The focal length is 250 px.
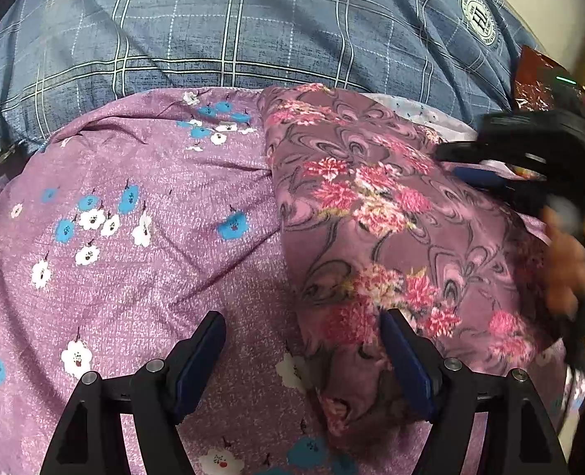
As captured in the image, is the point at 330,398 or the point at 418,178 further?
the point at 418,178

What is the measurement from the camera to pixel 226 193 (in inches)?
7.09

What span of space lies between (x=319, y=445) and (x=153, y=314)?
0.10 meters

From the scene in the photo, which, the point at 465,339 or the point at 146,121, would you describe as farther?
the point at 146,121

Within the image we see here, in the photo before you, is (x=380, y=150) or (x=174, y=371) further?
(x=380, y=150)

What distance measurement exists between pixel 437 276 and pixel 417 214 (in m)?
0.04

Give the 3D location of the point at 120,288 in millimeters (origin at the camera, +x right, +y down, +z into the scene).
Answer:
(-99, 28, 120)

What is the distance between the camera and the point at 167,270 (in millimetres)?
132

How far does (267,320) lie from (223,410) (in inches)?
2.05

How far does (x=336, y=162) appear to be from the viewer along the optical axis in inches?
6.27

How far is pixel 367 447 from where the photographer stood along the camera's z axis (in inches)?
3.05

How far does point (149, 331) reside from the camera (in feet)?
0.36

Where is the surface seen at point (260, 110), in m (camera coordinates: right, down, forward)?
(-0.036, -0.141, 0.257)

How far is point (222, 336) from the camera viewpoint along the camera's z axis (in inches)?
4.21

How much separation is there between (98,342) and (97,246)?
0.221ft

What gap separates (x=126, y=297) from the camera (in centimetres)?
11.7

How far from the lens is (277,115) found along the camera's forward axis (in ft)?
0.68
